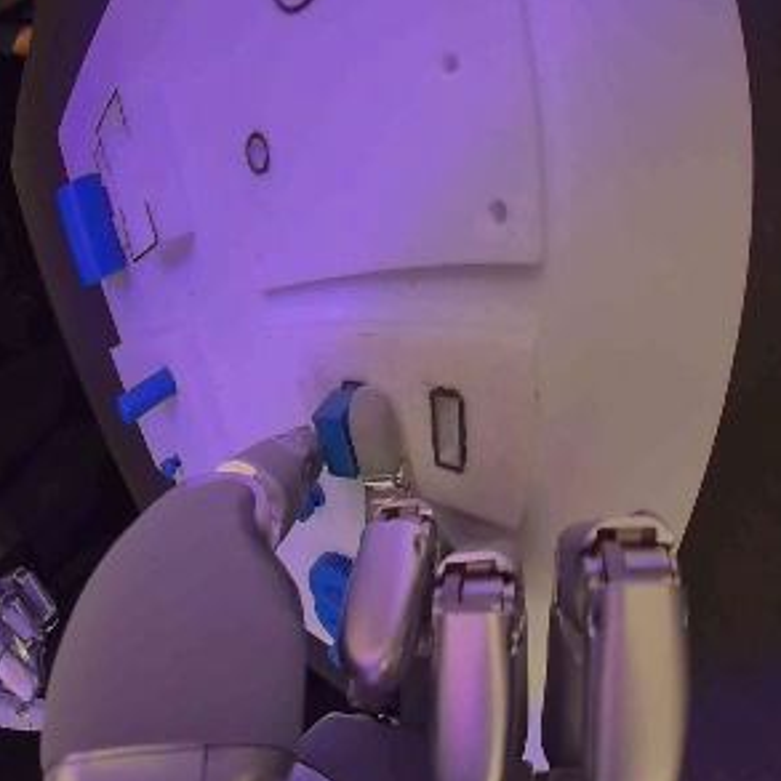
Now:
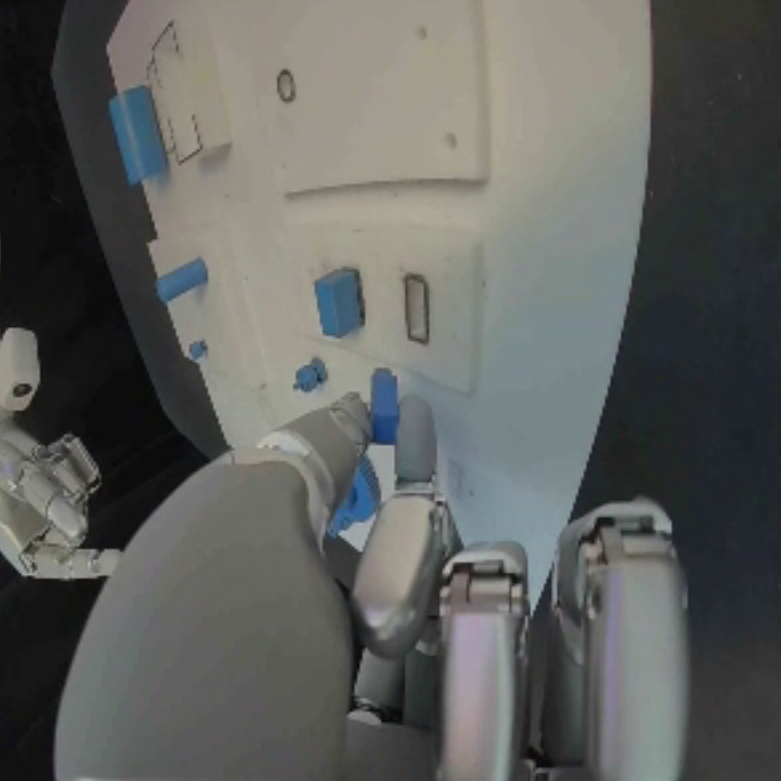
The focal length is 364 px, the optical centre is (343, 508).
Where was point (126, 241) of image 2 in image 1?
[89, 350]
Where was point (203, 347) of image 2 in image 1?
[177, 463]
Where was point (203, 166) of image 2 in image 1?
[164, 261]
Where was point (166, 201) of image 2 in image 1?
[127, 302]
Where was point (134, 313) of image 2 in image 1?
[104, 421]
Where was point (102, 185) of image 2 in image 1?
[63, 285]
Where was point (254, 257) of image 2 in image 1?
[229, 366]
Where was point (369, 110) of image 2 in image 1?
[376, 174]
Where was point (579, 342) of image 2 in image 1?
[657, 458]
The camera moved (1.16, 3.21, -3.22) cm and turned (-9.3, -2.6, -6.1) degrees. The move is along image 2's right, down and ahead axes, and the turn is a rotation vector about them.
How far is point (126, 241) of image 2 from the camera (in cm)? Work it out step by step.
In image 1: (89, 350)
Lens distortion: too large to triangulate
Estimated depth ~ 37.0 cm
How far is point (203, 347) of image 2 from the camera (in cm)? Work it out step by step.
In image 1: (177, 463)
Lens distortion: too large to triangulate
Estimated depth ~ 30.4 cm
